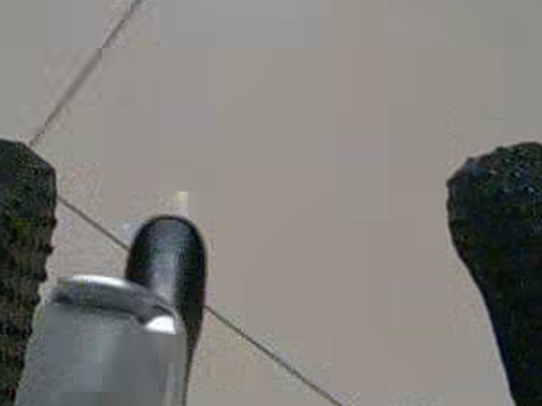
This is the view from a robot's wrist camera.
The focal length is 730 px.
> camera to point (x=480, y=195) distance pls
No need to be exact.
4 inches.
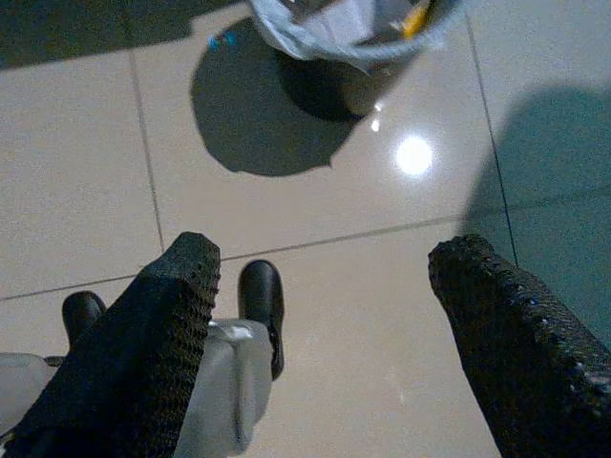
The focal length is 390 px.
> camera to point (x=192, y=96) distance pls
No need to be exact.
26 inches.
